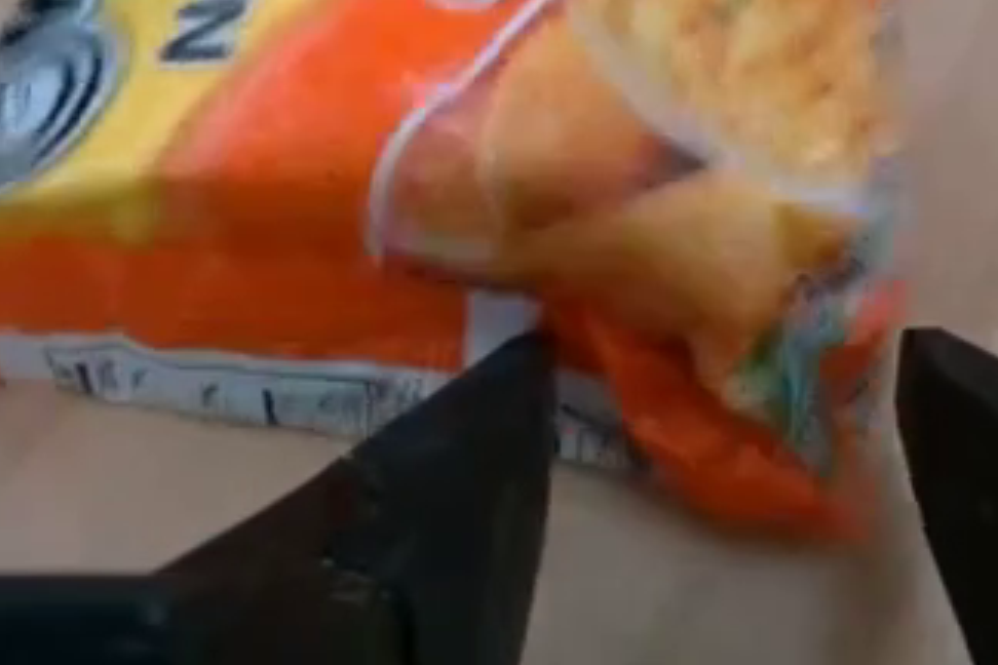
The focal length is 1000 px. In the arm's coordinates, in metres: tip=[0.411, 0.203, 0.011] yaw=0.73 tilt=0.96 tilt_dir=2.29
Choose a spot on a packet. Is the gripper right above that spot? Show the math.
Packet: at (432, 66)
Spot straight below the gripper: (723, 371)
Gap right in the picture ≈ -0.031 m
Gap up in the picture ≈ 0.022 m
Picture right, in the arm's axes = (cos(yaw), sin(yaw)) = (cos(0.73), sin(0.73)) = (0.745, 0.667)
Picture up, in the arm's axes = (-sin(yaw), cos(yaw)) = (-0.667, 0.745)
Move = gap right * picture right + gap up * picture up = -0.031 * (0.745, 0.667) + 0.022 * (-0.667, 0.745) = (-0.038, -0.004) m
New position = tip + move = (0.411, 0.203) + (-0.038, -0.004) = (0.373, 0.199) m
Distance to move = sqrt((-0.038)^2 + (-0.004)^2) = 0.038 m
Lined up (within 0.02 m)? 0.038 >= 0.02, so no
